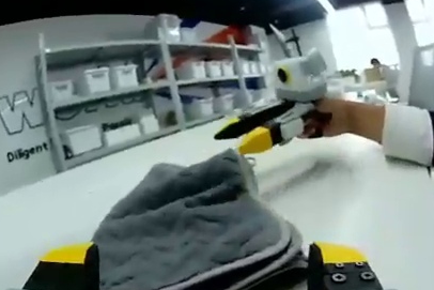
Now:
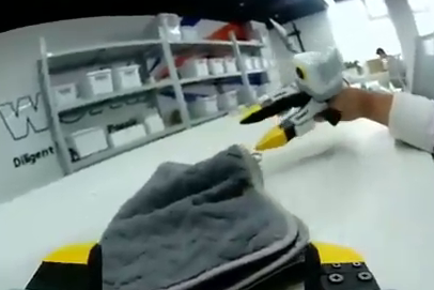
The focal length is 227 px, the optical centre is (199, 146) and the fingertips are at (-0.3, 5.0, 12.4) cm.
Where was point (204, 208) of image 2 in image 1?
[197, 210]
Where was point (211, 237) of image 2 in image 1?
[203, 240]
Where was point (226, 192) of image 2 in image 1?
[219, 196]
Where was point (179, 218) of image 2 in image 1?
[172, 221]
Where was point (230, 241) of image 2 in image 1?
[223, 244]
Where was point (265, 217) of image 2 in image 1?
[259, 223]
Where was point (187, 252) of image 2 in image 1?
[180, 254]
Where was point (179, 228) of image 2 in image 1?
[172, 230]
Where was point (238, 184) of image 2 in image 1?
[233, 189]
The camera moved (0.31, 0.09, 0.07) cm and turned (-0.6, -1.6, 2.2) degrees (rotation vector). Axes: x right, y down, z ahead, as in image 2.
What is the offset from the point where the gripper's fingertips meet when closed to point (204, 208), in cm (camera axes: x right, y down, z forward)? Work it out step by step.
In image 1: (197, 210)
Lens distortion: small
With the camera's turn undone = (197, 210) rotated by (0.6, 1.6, -2.2) degrees = (206, 207)
Parallax in x = 206 - 204 = 2 px, too small to triangulate
Estimated depth ≈ 20.8 cm
Right of the camera = (x - centre x) × depth / focal length = (204 - 199) × 20.8 / 227 = 0.5 cm
Down from the camera = (y - centre y) × depth / focal length = (208 - 146) × 20.8 / 227 = 5.7 cm
From the fingertips = (right, down, depth) - fingertips = (0.5, 5.7, 20.8) - (-0.3, 5.0, 12.4) = (0.8, 0.7, 8.4) cm
Between the fingers? no
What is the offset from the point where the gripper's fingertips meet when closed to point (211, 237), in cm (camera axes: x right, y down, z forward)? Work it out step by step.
In image 1: (203, 240)
Lens distortion: small
With the camera's turn undone = (203, 240) rotated by (0.6, 1.6, -2.2) degrees = (213, 237)
Parallax in x = 213 - 211 = 2 px, too small to triangulate
Estimated depth ≈ 16.5 cm
Right of the camera ≈ 0.9 cm
Down from the camera ≈ 7.0 cm
From the fingertips = (right, down, depth) - fingertips = (0.9, 7.0, 16.5) - (-0.3, 5.0, 12.4) = (1.2, 2.0, 4.1) cm
Between the fingers? no
